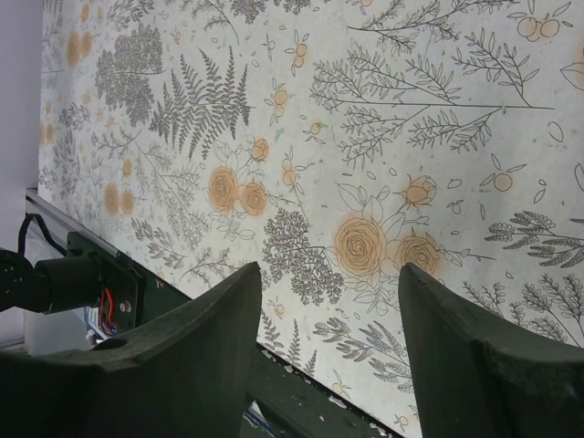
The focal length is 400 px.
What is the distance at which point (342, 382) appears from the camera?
27.1cm

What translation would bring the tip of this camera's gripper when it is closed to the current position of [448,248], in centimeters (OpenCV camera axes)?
(7.4, -0.3, 6.7)

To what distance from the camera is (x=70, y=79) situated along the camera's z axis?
22.16 inches

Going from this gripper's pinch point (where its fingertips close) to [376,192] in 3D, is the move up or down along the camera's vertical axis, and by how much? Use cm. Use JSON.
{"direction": "up", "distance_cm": 3.6}

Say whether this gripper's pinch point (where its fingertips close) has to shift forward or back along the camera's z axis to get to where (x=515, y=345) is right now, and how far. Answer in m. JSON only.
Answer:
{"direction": "back", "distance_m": 0.081}

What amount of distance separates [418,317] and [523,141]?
0.422 ft

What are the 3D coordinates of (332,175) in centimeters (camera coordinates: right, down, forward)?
(2.8, -3.0, 26.9)

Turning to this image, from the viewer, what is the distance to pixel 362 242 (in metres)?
0.254

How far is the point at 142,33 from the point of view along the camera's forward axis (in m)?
0.429

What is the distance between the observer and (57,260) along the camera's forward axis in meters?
0.477

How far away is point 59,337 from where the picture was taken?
0.638 m

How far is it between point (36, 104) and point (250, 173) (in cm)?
52.8

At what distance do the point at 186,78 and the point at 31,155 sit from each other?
45.2cm

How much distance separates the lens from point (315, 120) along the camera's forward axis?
27.7 centimetres

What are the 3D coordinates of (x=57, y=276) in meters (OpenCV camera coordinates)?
(-0.256, 0.064, 0.458)

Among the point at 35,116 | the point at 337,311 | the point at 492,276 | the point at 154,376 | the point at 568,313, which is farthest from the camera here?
the point at 35,116

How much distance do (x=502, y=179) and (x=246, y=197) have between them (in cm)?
19.9

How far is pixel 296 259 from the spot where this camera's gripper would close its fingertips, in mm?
148

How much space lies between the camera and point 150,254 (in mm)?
440

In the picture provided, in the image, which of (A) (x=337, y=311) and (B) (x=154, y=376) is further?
(A) (x=337, y=311)

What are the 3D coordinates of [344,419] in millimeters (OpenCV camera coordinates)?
(37, 140, 270)

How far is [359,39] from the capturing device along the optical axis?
0.819ft

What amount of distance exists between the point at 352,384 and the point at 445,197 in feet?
0.466

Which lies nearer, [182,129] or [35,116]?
[182,129]

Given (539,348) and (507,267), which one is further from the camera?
(507,267)

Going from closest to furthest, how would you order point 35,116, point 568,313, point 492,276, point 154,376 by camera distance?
1. point 154,376
2. point 568,313
3. point 492,276
4. point 35,116

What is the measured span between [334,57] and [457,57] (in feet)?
0.281
